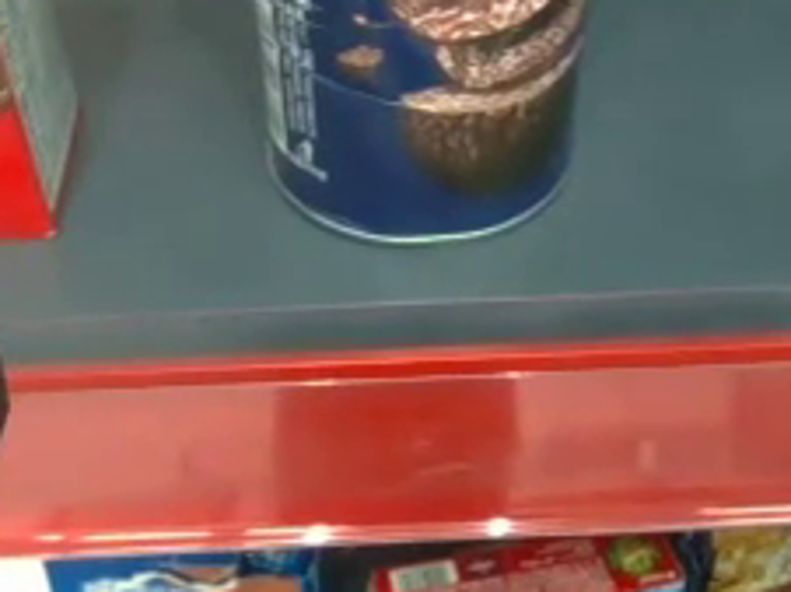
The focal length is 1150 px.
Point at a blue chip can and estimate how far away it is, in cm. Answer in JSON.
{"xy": [421, 5], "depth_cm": 19.4}
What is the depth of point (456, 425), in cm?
21.9
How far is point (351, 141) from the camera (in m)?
0.217
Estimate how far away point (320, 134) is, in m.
0.219
